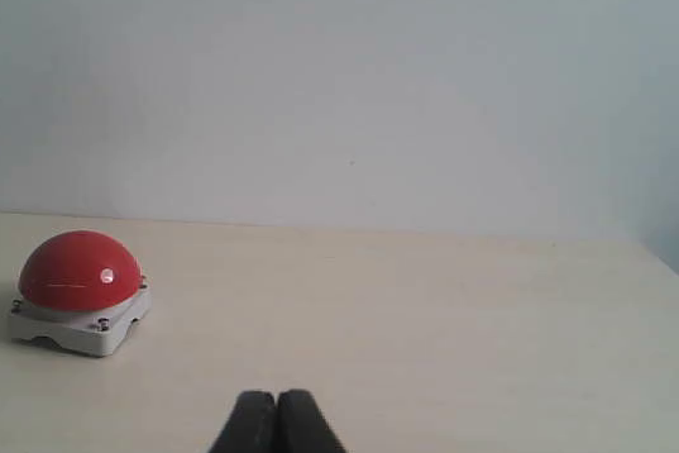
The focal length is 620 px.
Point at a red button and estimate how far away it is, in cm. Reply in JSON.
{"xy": [81, 268], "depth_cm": 45.7}
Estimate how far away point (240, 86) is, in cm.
62.1
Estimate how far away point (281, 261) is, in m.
0.626
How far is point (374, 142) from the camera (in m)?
0.648
